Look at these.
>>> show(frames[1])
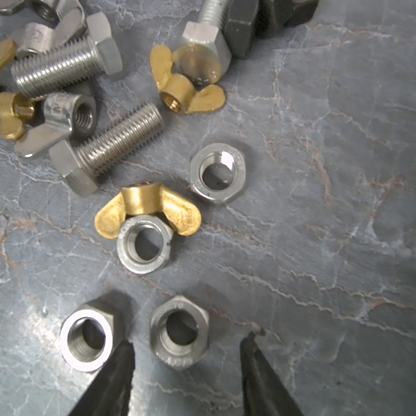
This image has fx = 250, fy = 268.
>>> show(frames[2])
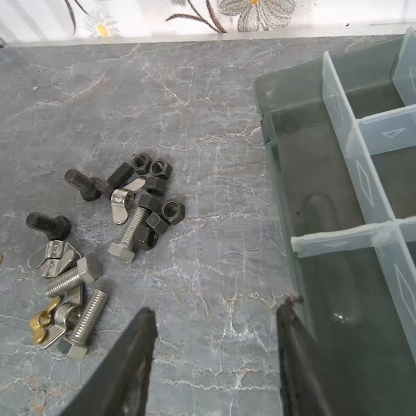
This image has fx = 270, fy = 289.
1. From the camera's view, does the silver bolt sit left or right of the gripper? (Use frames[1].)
Left.
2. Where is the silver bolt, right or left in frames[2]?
Left.
